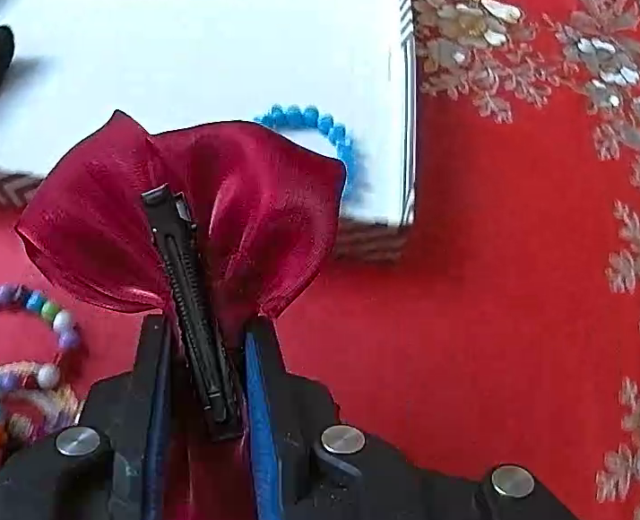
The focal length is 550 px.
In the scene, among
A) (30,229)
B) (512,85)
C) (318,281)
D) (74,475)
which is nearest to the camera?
(74,475)

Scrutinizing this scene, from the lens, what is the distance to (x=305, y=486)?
3.09 inches

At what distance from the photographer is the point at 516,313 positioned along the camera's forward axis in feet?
0.819

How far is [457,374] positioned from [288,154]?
5.85 inches

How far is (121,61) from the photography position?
1.023 feet

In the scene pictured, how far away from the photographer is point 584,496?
0.688 ft

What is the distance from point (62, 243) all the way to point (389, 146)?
0.198 meters

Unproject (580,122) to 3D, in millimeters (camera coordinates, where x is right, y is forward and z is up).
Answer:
(166, 310, 78)

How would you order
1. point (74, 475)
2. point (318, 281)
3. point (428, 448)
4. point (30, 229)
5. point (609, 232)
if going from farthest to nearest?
point (609, 232) → point (318, 281) → point (428, 448) → point (30, 229) → point (74, 475)

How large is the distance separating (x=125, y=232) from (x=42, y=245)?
24mm

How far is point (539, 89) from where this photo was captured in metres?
0.321

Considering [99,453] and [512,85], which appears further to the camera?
[512,85]

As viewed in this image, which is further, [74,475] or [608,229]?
[608,229]

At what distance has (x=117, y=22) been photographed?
1.082 ft

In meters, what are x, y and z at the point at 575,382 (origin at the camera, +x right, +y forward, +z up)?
(0.121, 0.235, -0.058)

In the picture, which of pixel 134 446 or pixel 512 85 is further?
pixel 512 85

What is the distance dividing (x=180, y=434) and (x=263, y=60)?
25.9 cm

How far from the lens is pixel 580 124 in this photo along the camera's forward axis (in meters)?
0.309

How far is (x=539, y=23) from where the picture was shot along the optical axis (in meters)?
0.353

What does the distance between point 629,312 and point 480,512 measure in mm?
222

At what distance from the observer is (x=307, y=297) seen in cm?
24.7

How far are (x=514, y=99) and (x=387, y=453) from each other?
0.939ft

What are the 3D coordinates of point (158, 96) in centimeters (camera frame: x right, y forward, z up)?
(-9.1, 29.8, 9.4)
